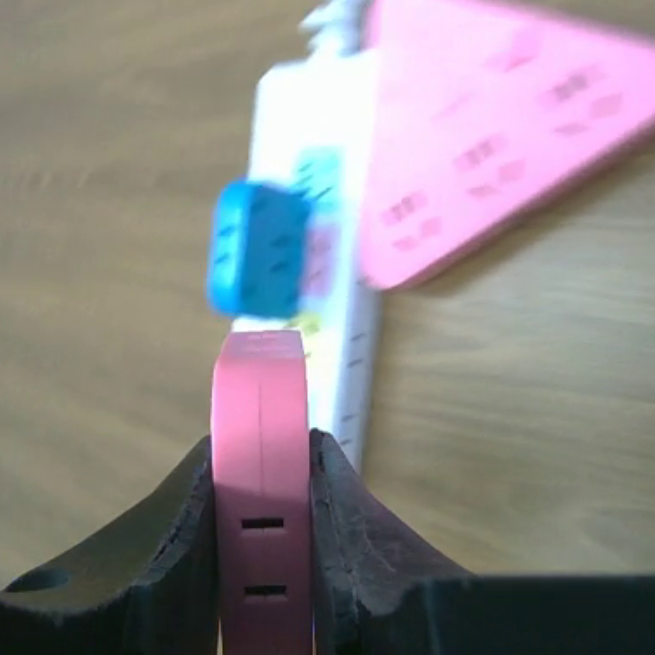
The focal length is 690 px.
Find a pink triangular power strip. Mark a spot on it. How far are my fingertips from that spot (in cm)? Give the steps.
Where the fingertips would meet: at (269, 448), depth ≈ 14.9 cm
Pink triangular power strip: at (508, 98), depth ≈ 27.0 cm
Forward = object depth − fingertip depth = 27.0 − 14.9 = 12.1 cm
Right of the fingertips ≈ 9.0 cm
Down from the fingertips ≈ -12.3 cm
Distance = √(forward² + right² + down²) = √(12.1² + 9.0² + (-12.3)²) = 19.5 cm
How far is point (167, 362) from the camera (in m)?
0.472
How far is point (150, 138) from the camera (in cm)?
48.4
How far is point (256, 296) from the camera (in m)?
0.313
